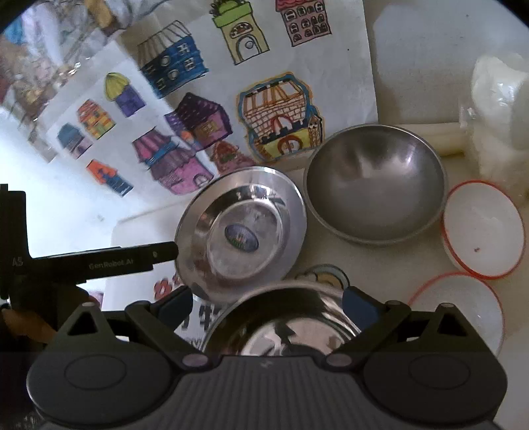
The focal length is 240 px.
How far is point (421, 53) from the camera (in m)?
0.151
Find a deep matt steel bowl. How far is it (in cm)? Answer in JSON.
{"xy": [375, 185], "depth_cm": 20.8}
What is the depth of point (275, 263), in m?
0.239
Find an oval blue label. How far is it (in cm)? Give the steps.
Location: (241, 232)
Edges: (233, 246), (249, 229)
Span in the image = √((249 − 233)² + (246 − 229)²) = 23 px
Actual span ≈ 2.6 cm
Distance = focal length × actual span ÷ span in the image = 240 × 2.6 ÷ 23 = 27.1 cm
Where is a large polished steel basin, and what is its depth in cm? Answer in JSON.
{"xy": [284, 318], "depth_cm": 19.8}
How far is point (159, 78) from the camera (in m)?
0.180
